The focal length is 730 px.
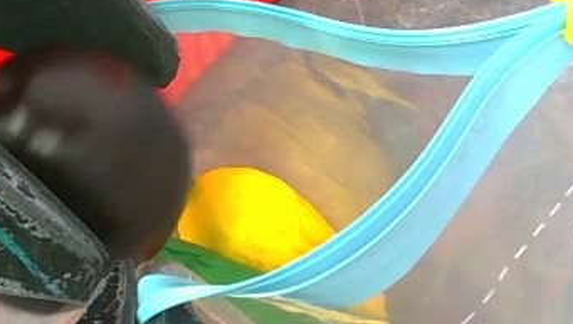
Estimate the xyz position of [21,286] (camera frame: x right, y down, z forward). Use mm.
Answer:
(-48, 22, 124)

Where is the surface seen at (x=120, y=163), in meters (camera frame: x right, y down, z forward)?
(-0.035, 0.000, 0.148)

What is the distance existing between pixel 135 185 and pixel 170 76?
44 mm

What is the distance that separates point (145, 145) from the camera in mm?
153

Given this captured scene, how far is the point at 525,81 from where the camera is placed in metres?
0.15

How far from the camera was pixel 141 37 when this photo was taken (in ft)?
0.59

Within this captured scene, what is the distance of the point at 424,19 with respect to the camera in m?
0.47

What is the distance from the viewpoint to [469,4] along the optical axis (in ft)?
1.55

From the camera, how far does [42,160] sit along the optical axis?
141mm

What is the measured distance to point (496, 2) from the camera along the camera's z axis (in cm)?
47.1

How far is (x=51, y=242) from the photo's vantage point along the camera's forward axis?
0.398 feet

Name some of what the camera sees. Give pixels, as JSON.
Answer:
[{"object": "yellow banana", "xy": [262, 215]}]
